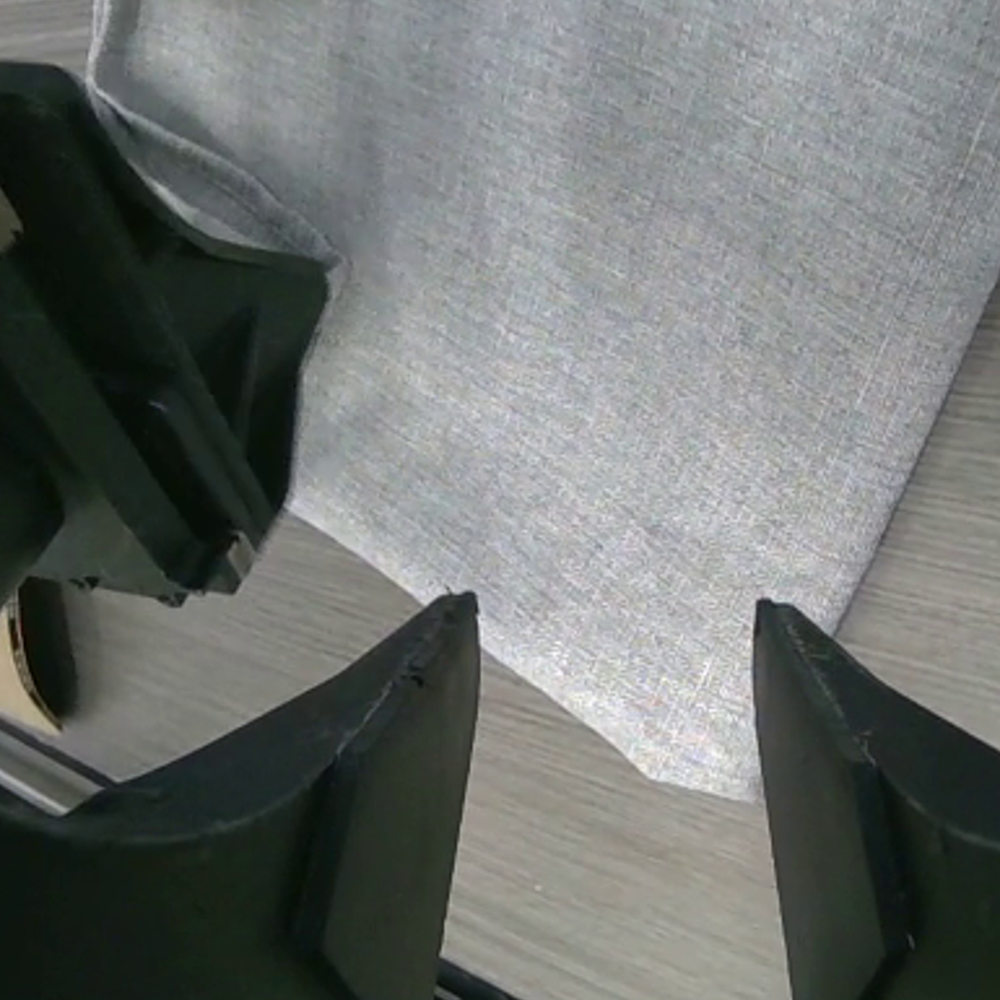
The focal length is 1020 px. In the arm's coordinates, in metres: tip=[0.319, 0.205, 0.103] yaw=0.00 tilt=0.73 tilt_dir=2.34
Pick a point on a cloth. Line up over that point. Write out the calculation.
Cloth: pixel (663, 159)
Going straight down, the gripper lands at: (827, 461)
Gap right in the picture ~ -0.041 m
Gap up in the picture ~ 0.060 m
Picture right, in the arm's axes = (cos(yaw), sin(yaw)) = (cos(0.00), sin(0.00)) = (1.000, 0.000)
Picture up, in the arm's axes = (-sin(yaw), cos(yaw)) = (0.000, 1.000)
Move = gap right * picture right + gap up * picture up = -0.041 * (1.000, 0.000) + 0.060 * (0.000, 1.000) = (-0.041, 0.060) m
Target = tip + move = (0.319, 0.205) + (-0.041, 0.060) = (0.278, 0.265) m
Distance to move = sqrt((-0.041)**2 + 0.060**2) = 0.073 m
Already lined up (within 0.02 m)? 0.073 >= 0.02, so no
